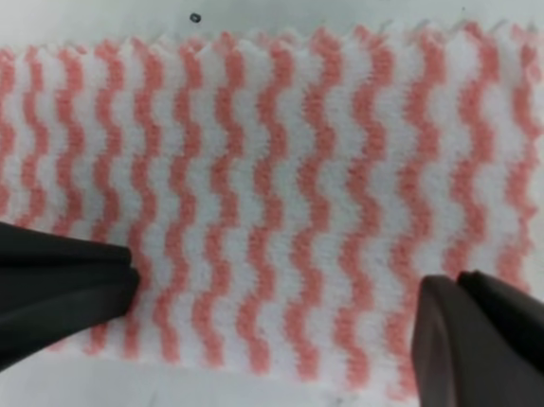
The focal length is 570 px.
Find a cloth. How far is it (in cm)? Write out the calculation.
Pixel: (283, 179)
Edges: (35, 228), (535, 211)
Span in the image = √((535 - 35)² + (228 - 211)²) = 500 px
Actual span ≈ 15.3 cm
Distance = focal length × actual span / span in the image = 570 × 15.3 / 500 = 17.4 cm
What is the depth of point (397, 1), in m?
0.172
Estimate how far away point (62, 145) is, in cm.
19.5
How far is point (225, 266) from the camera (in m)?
0.179
